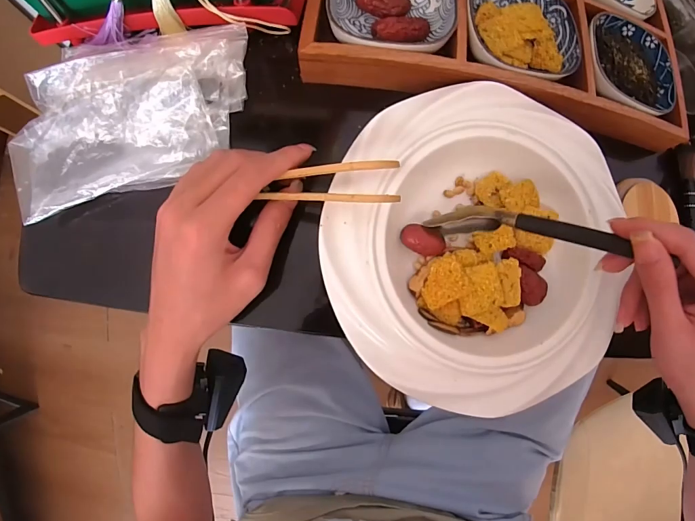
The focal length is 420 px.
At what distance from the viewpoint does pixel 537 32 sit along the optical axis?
0.277 meters

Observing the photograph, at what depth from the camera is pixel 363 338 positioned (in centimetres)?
24.9

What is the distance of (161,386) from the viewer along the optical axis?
0.836 ft

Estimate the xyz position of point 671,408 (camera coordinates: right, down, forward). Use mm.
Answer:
(252, 113, 239)

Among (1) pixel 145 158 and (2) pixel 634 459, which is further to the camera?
(2) pixel 634 459

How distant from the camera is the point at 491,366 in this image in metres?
0.249

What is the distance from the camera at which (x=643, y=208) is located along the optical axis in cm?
28.3

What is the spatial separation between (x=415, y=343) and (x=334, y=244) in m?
0.078

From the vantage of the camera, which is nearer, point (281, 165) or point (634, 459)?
point (281, 165)

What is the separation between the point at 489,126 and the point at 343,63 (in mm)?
106

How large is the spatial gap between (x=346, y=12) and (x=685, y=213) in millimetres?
351

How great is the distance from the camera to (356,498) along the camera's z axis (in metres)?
0.400

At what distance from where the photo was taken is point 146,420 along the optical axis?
270 millimetres

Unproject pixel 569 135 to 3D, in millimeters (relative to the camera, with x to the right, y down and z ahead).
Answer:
(154, -91, 256)

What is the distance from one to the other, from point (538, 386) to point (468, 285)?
0.083 metres

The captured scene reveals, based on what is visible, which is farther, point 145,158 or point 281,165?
point 145,158

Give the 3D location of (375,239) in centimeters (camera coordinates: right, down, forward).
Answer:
(1.7, -1.3, 25.1)

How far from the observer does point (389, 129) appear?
0.834 ft

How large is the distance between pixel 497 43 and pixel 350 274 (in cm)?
21.4

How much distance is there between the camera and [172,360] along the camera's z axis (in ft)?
0.820

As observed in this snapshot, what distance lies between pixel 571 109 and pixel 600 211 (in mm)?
80

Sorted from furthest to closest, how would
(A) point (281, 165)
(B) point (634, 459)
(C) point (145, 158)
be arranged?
(B) point (634, 459), (C) point (145, 158), (A) point (281, 165)

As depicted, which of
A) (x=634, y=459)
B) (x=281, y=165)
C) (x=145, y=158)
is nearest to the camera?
(x=281, y=165)
